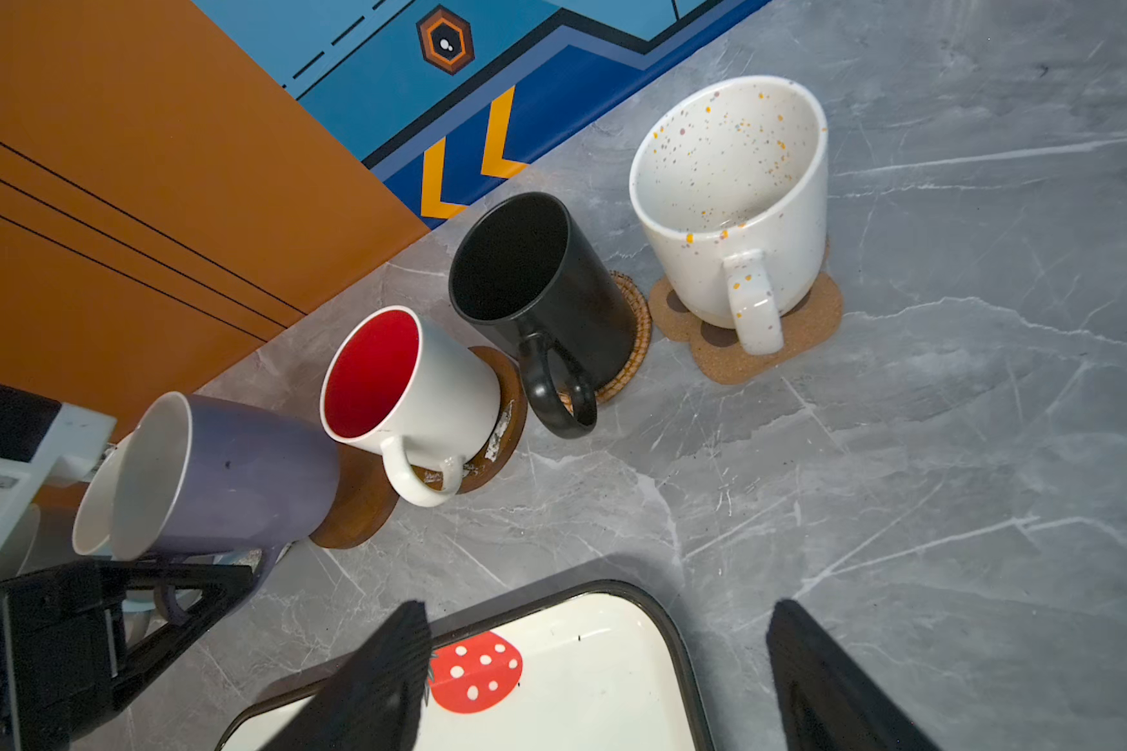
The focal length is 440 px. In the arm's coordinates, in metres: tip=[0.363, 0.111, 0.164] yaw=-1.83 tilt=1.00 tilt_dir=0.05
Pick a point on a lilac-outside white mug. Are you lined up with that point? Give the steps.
Lilac-outside white mug: at (234, 476)
Spot straight below the gripper: (732, 611)
Gap right in the picture ≈ -0.248 m
Gap up in the picture ≈ 0.067 m
Picture right, in the arm's axes = (cos(yaw), sin(yaw)) = (cos(-1.83), sin(-1.83)) = (-0.256, -0.967)
Picture up, in the arm's axes = (-sin(yaw), cos(yaw)) = (0.967, -0.256)
Move = gap right × picture right + gap up × picture up = -0.248 × (-0.256, -0.967) + 0.067 × (0.967, -0.256) = (0.128, 0.223) m
Target = tip + move = (0.363, 0.111) + (0.128, 0.223) = (0.491, 0.334) m
Length of the move = √(0.128² + 0.223²) = 0.257 m
Lined up (within 0.02 m)? 0.257 ≥ 0.02, so no
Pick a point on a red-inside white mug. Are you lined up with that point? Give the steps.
Red-inside white mug: at (429, 395)
Spot straight below the gripper: (732, 611)
Gap right in the picture ≈ -0.144 m
Gap up in the picture ≈ 0.108 m
Picture right, in the arm's axes = (cos(yaw), sin(yaw)) = (cos(-1.83), sin(-1.83)) = (-0.256, -0.967)
Picture up, in the arm's axes = (-sin(yaw), cos(yaw)) = (0.967, -0.256)
Move = gap right × picture right + gap up × picture up = -0.144 × (-0.256, -0.967) + 0.108 × (0.967, -0.256) = (0.141, 0.112) m
Target = tip + move = (0.363, 0.111) + (0.141, 0.112) = (0.504, 0.223) m
Length of the move = √(0.141² + 0.112²) = 0.180 m
Lined up (within 0.02 m)? 0.180 ≥ 0.02, so no
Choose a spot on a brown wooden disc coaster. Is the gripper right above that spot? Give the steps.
Brown wooden disc coaster: at (359, 510)
Spot straight below the gripper: (732, 611)
Gap right in the picture ≈ -0.276 m
Gap up in the picture ≈ 0.068 m
Picture right, in the arm's axes = (cos(yaw), sin(yaw)) = (cos(-1.83), sin(-1.83)) = (-0.256, -0.967)
Picture up, in the arm's axes = (-sin(yaw), cos(yaw)) = (0.967, -0.256)
Move = gap right × picture right + gap up × picture up = -0.276 × (-0.256, -0.967) + 0.068 × (0.967, -0.256) = (0.136, 0.249) m
Target = tip + move = (0.363, 0.111) + (0.136, 0.249) = (0.499, 0.360) m
Length of the move = √(0.136² + 0.249²) = 0.284 m
Lined up (within 0.02 m)? 0.284 ≥ 0.02, so no
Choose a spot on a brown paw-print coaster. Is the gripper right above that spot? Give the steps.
Brown paw-print coaster: at (804, 328)
Spot straight below the gripper: (732, 611)
Gap right in the picture ≈ 0.061 m
Gap up in the picture ≈ 0.136 m
Picture right, in the arm's axes = (cos(yaw), sin(yaw)) = (cos(-1.83), sin(-1.83)) = (-0.256, -0.967)
Picture up, in the arm's axes = (-sin(yaw), cos(yaw)) = (0.967, -0.256)
Move = gap right × picture right + gap up × picture up = 0.061 × (-0.256, -0.967) + 0.136 × (0.967, -0.256) = (0.116, -0.094) m
Target = tip + move = (0.363, 0.111) + (0.116, -0.094) = (0.479, 0.017) m
Length of the move = √(0.116² + (-0.094)²) = 0.149 m
Lined up (within 0.02 m)? 0.149 ≥ 0.02, so no
